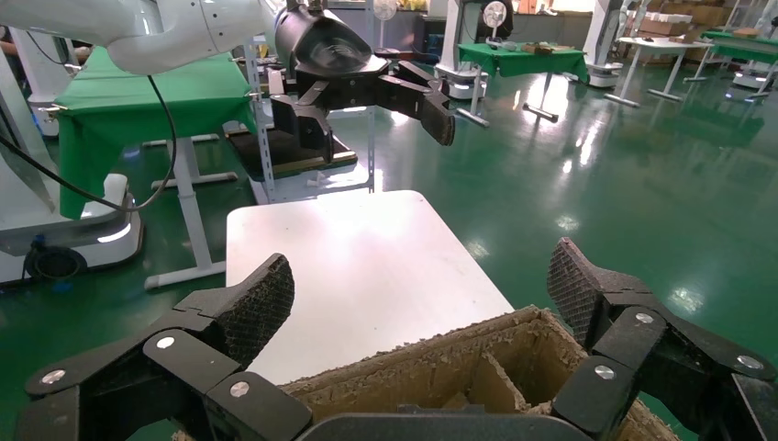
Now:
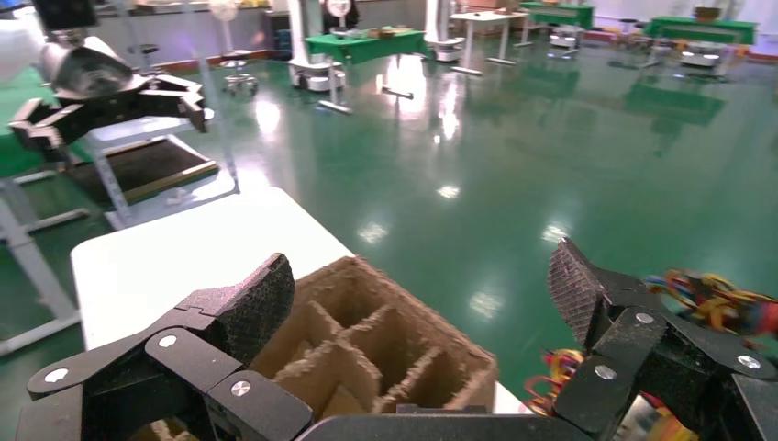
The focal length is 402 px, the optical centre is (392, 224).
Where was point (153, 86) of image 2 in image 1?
[392, 72]
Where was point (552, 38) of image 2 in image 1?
[736, 76]
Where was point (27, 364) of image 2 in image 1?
[166, 301]
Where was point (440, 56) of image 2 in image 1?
[593, 80]
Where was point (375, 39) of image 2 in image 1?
[530, 53]
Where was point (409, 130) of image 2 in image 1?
[546, 153]
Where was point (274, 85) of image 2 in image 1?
hidden
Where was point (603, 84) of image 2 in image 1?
out of view
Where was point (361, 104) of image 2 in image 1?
[498, 118]
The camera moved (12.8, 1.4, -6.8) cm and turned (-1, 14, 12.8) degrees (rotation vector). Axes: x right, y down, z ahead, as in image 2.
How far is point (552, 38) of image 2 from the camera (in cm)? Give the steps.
Same point in image 1: (736, 76)
Lens distortion: small
Without the rotation = (736, 76) rotated by (1, -14, -12.8) degrees = (561, 37)
Parallax in x = 561 - 552 = 9 px, too small to triangulate
Depth by eye ≈ 604.6 cm
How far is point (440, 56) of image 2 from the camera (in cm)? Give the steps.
Same point in image 1: (593, 80)
Lens distortion: small
Without the rotation = (593, 80) rotated by (1, -14, -12.8) degrees = (449, 55)
Parallax in x = 449 - 440 = 9 px, too small to triangulate
Depth by eye ≈ 555.3 cm
